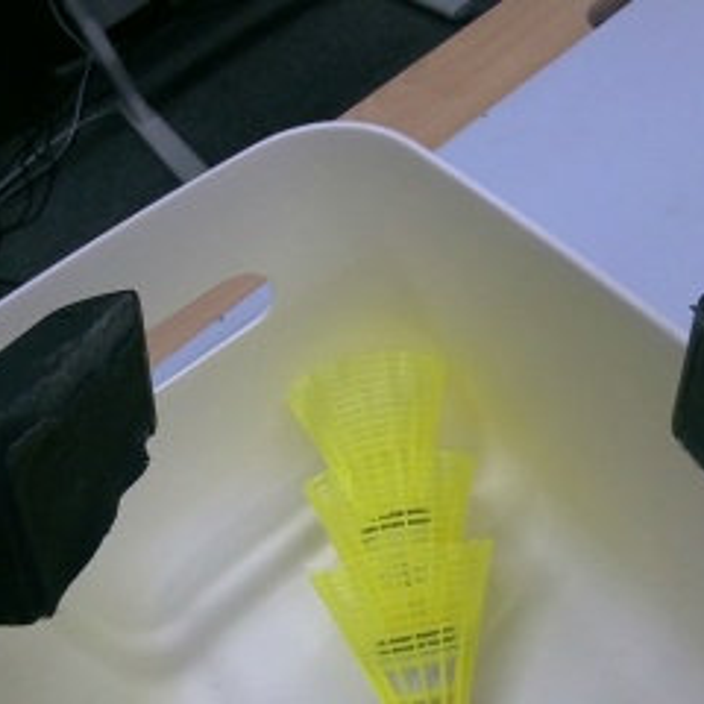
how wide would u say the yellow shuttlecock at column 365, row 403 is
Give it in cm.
5.5 cm
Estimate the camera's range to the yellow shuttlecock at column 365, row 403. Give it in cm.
23.9 cm
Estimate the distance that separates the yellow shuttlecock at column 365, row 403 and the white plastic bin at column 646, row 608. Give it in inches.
4.9 in
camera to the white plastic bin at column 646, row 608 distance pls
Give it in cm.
22.5 cm
